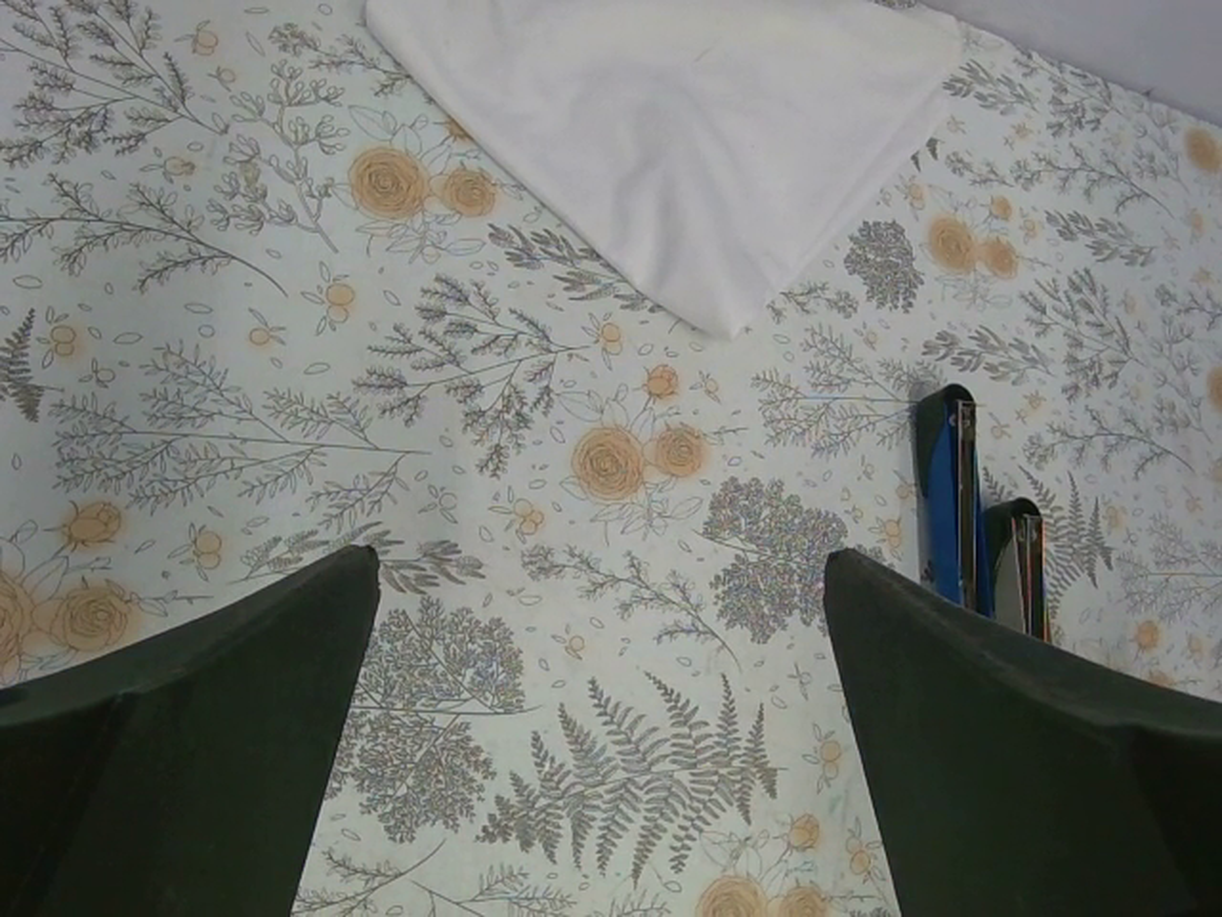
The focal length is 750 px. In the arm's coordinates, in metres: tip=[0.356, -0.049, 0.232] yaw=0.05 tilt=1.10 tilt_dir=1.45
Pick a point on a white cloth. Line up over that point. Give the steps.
White cloth: pixel (669, 136)
Where the gripper would land: (456, 592)
Error right in the image ≈ 0.105 m
Error up in the image ≈ 0.254 m
Image right, in the arm's axes = (cos(yaw), sin(yaw)) = (cos(0.05), sin(0.05)) = (0.999, 0.050)
Image up, in the arm's axes = (-sin(yaw), cos(yaw)) = (-0.050, 0.999)
Move = error right × image right + error up × image up = 0.105 × (0.999, 0.050) + 0.254 × (-0.050, 0.999) = (0.092, 0.259) m
Goal = tip + move = (0.356, -0.049) + (0.092, 0.259) = (0.448, 0.210) m
Distance to move = √(0.092² + 0.259²) = 0.275 m
Lined up before moving (within 0.02 m)? 0.275 ≥ 0.02, so no
